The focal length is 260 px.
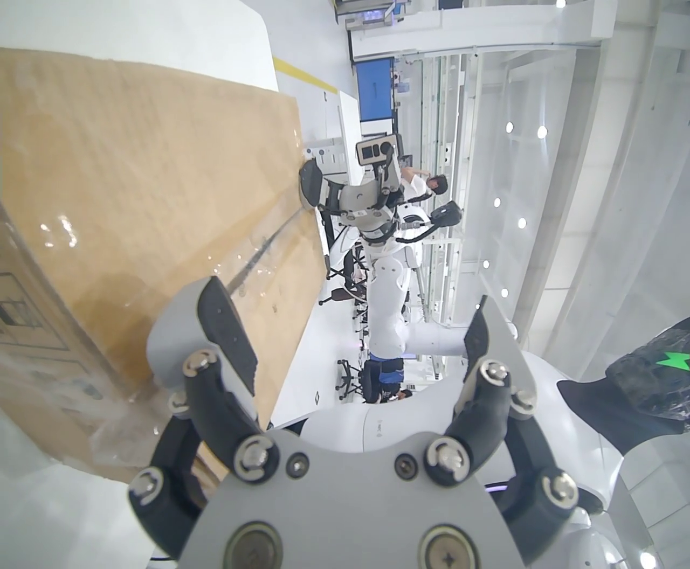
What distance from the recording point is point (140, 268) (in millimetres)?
104

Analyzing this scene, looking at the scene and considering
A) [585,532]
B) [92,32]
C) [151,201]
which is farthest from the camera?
[585,532]

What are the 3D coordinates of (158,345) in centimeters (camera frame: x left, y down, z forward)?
(6.0, 1.9, 7.7)

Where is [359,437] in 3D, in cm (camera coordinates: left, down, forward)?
(-1.6, 34.4, 57.1)

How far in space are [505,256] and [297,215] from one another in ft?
23.319

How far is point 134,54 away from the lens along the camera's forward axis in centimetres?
24.9

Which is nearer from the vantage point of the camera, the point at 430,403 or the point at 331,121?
the point at 430,403

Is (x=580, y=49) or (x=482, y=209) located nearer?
(x=580, y=49)

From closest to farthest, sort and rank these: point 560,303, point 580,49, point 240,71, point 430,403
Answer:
point 240,71, point 430,403, point 580,49, point 560,303

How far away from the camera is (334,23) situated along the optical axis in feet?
13.151

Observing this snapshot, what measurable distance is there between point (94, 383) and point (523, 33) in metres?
6.165

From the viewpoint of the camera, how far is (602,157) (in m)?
3.732

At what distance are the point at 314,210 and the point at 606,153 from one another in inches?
218.98

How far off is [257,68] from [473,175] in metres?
6.679

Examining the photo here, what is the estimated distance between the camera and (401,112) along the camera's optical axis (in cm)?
597.0

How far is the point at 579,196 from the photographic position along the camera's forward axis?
415.4 centimetres

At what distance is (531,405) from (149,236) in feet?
0.509

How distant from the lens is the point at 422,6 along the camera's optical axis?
438.3 cm

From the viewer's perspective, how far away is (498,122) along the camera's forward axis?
5452mm

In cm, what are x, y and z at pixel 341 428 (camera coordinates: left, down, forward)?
(2.5, 34.1, 60.1)

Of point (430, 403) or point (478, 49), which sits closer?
point (430, 403)

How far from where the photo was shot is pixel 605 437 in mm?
399

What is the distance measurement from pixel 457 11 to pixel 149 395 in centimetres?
644.1
